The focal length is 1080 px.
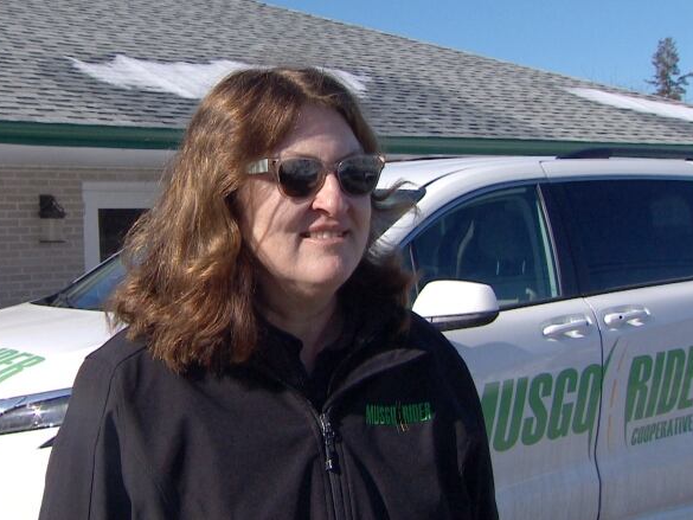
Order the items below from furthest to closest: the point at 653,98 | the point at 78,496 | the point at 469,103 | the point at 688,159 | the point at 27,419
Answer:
the point at 653,98 → the point at 469,103 → the point at 688,159 → the point at 27,419 → the point at 78,496

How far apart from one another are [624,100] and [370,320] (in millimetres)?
13623

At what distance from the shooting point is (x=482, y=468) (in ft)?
6.97

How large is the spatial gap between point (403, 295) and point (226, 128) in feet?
1.83

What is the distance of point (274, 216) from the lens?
2.00 metres

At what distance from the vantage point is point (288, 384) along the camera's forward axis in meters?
1.93

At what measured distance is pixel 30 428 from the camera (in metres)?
3.28

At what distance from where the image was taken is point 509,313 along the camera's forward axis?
158 inches

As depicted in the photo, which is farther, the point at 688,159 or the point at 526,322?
the point at 688,159

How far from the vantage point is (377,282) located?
2.28 m

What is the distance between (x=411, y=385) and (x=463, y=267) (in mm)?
2124

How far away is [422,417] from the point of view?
2.02 meters

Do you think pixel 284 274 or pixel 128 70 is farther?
pixel 128 70

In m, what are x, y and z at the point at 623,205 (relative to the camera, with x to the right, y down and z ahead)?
(1.18, -0.23, 4.59)

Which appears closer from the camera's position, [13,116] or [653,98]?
[13,116]

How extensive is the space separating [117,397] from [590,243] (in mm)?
2944

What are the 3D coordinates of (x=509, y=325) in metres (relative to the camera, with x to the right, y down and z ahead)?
(0.60, 0.24, 3.96)

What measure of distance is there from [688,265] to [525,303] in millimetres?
957

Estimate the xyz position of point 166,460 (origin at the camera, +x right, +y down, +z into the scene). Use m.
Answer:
(-0.30, 0.33, 1.78)

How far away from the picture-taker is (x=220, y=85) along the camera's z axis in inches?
80.7

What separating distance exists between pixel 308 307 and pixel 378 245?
413mm

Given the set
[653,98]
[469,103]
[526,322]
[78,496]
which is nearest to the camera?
[78,496]

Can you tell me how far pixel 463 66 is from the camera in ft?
48.2
